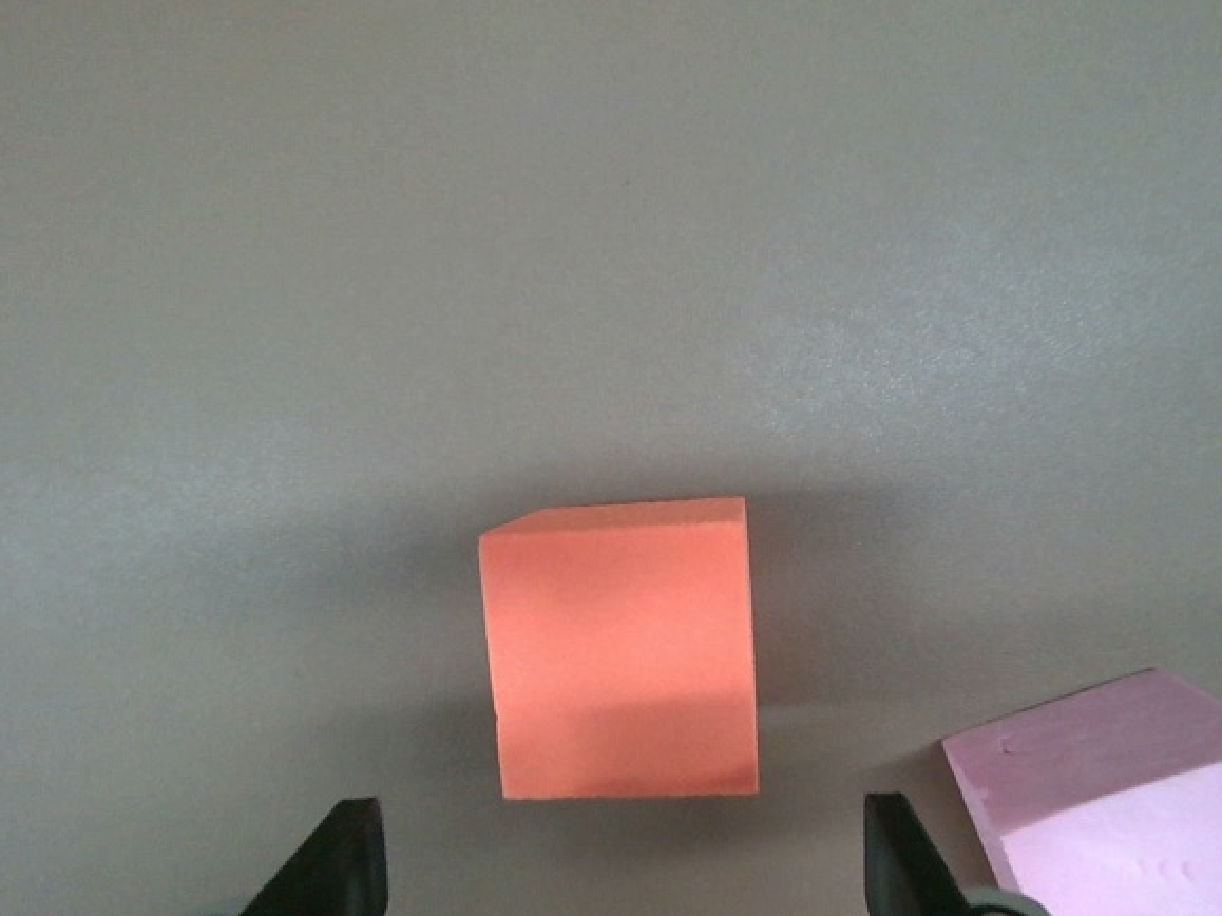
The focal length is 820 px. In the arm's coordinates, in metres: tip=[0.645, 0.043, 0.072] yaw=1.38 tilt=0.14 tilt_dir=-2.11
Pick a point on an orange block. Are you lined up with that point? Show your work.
Orange block: pixel (621, 651)
Where the gripper would land: (643, 769)
Offset right in the picture ~ -0.004 m
Offset up in the picture ~ 0.027 m
Picture right, in the arm's axes = (cos(yaw), sin(yaw)) = (cos(1.38), sin(1.38)) = (0.190, 0.982)
Picture up, in the arm's axes = (-sin(yaw), cos(yaw)) = (-0.982, 0.190)
Move = offset right * picture right + offset up * picture up = -0.004 * (0.190, 0.982) + 0.027 * (-0.982, 0.190) = (-0.027, 0.001) m
Goal = tip + move = (0.645, 0.043) + (-0.027, 0.001) = (0.618, 0.044) m
Length of the move = sqrt((-0.027)**2 + 0.001**2) = 0.027 m
Lined up (within 0.02 m)? 0.027 >= 0.02, so no
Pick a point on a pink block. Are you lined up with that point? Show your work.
Pink block: pixel (1149, 824)
Where the gripper would land: (643, 769)
Offset right in the picture ~ 0.108 m
Offset up in the picture ~ -0.009 m
Picture right, in the arm's axes = (cos(yaw), sin(yaw)) = (cos(1.38), sin(1.38)) = (0.190, 0.982)
Picture up, in the arm's axes = (-sin(yaw), cos(yaw)) = (-0.982, 0.190)
Move = offset right * picture right + offset up * picture up = 0.108 * (0.190, 0.982) + (-0.009) * (-0.982, 0.190) = (0.029, 0.104) m
Goal = tip + move = (0.645, 0.043) + (0.029, 0.104) = (0.674, 0.147) m
Length of the move = sqrt(0.029**2 + 0.104**2) = 0.108 m
Lined up (within 0.02 m)? 0.108 >= 0.02, so no
